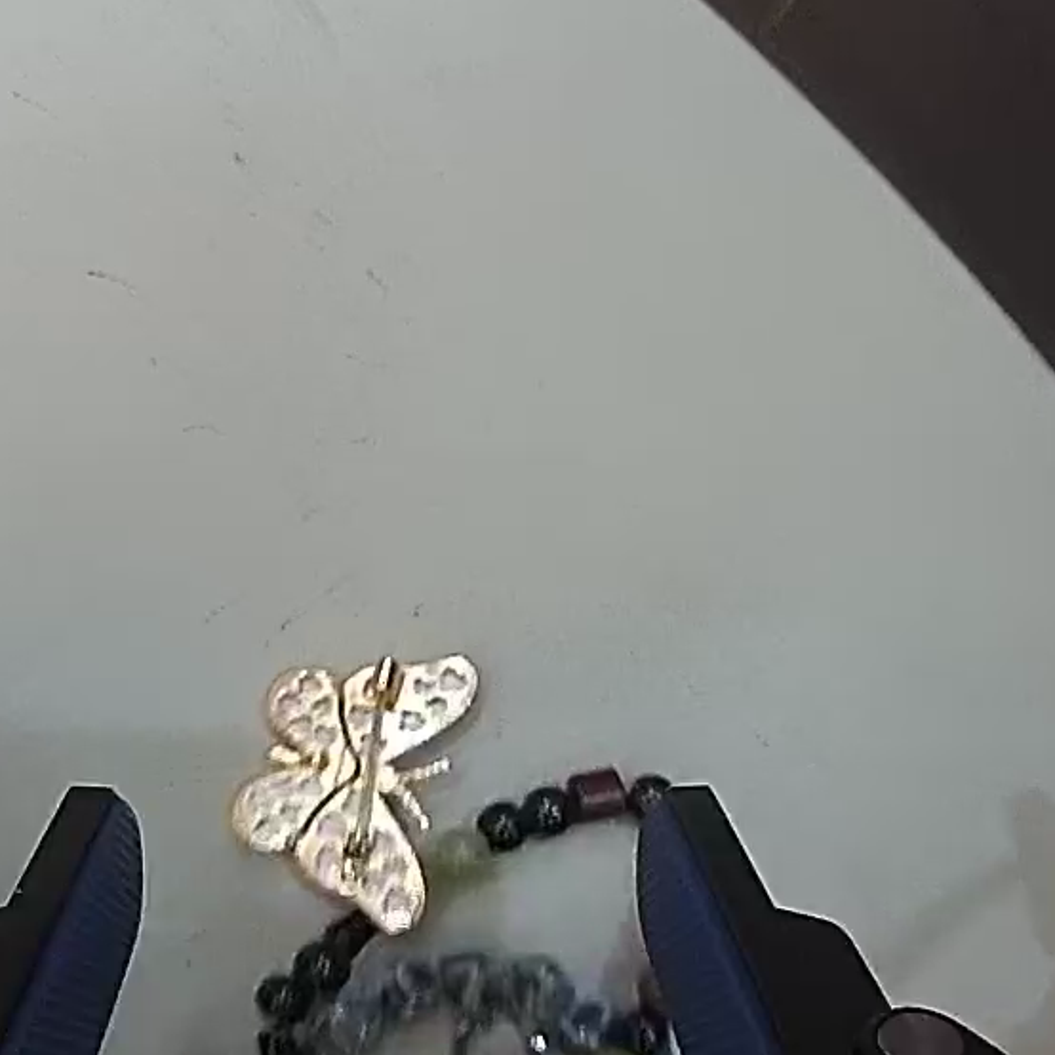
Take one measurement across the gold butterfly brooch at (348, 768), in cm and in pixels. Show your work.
Physical size ≈ 3.5 cm
Opposite edges: (318, 889), (377, 660)
Apparent size = sqrt((377 - 318)^2 + (889 - 660)^2) = 236 px
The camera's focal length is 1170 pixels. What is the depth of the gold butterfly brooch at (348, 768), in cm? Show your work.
Depth = focal length * physical size / apparent size = 1170 * 3.5 / 236 = 17.4 cm
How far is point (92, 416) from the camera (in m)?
0.18
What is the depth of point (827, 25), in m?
0.62
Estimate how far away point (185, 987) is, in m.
0.16
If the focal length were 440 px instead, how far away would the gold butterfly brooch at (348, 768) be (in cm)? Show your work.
Depth = focal length * physical size / apparent size = 440 * 3.5 / 236 = 6.5 cm
